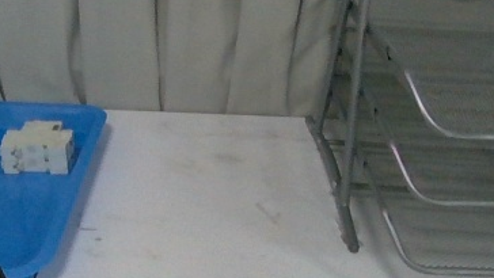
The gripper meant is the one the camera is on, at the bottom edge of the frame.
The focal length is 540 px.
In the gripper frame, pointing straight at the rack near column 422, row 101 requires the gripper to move down.
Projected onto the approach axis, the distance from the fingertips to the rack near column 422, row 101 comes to 28 centimetres.
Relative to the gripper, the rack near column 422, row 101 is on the right.
